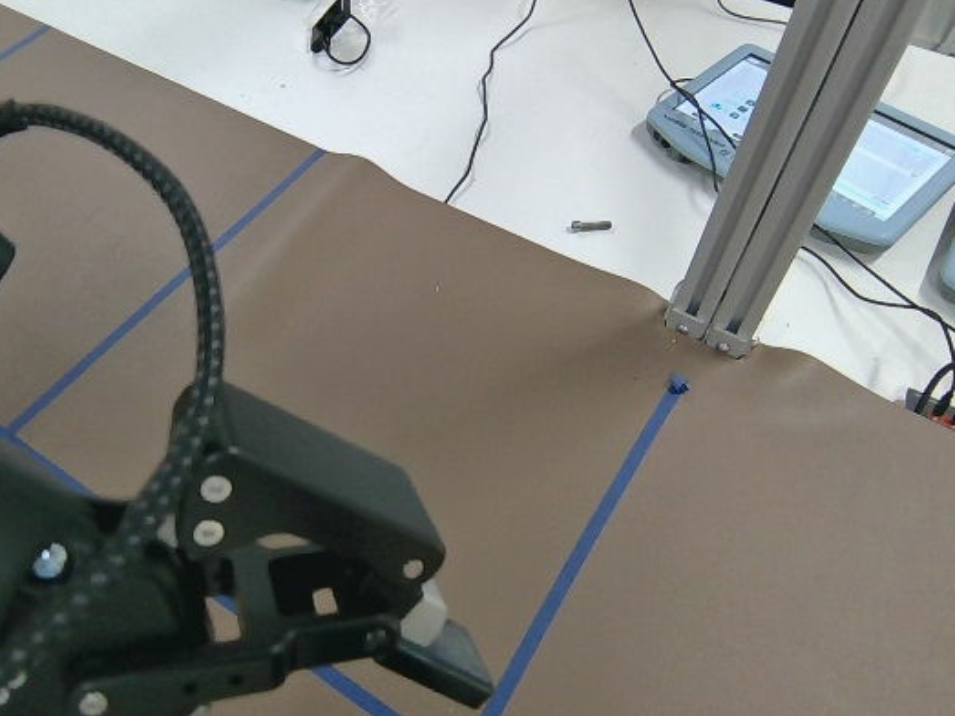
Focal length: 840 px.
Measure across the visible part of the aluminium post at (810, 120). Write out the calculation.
Physical size: about 6.1 cm
Endpoints: (760, 95), (854, 143)
Apparent size = sqrt((854 - 760)^2 + (143 - 95)^2) = 106 px
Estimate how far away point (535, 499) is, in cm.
59.3
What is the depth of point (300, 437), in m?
0.196
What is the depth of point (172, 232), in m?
0.768
